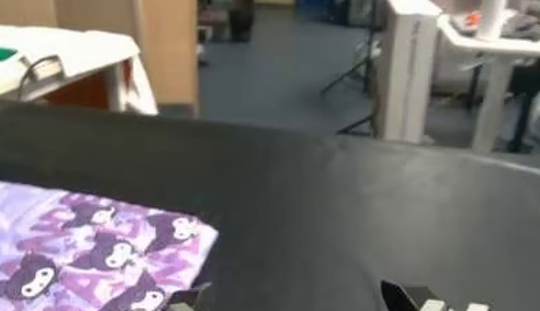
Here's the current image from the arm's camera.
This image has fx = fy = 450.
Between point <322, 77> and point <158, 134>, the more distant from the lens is point <322, 77>.
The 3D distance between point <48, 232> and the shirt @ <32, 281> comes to 6.0 cm.
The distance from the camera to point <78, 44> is 118.9 cm.
